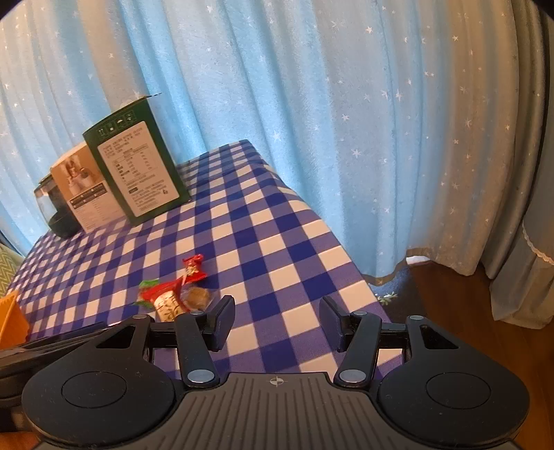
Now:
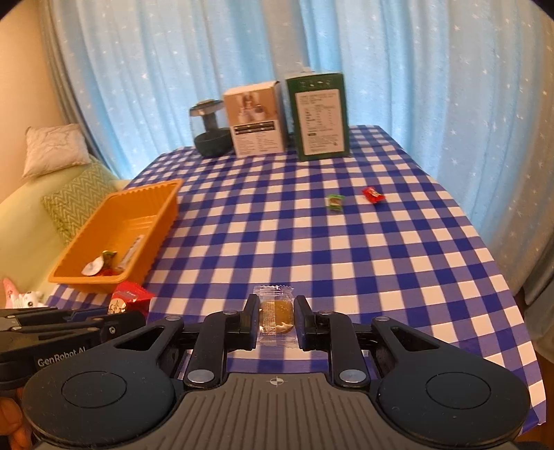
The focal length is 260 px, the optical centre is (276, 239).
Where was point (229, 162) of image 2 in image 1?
[78, 242]
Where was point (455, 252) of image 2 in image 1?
[323, 353]
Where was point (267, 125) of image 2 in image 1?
[97, 189]
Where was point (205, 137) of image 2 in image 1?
[55, 217]
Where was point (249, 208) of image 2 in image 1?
[74, 314]
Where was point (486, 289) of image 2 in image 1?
hidden
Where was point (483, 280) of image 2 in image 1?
hidden
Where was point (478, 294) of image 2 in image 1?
hidden
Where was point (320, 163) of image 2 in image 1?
[153, 223]
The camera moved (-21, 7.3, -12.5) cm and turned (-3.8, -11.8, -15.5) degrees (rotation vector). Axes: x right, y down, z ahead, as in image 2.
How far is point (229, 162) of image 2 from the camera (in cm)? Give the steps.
Match in image 1: (78, 242)
Lens distortion: too large to triangulate
Depth by eye ~ 67.5 cm
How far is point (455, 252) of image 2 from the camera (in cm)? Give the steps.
Match in image 1: (323, 353)
Lens distortion: too large to triangulate
Depth by eye ~ 31.5 cm
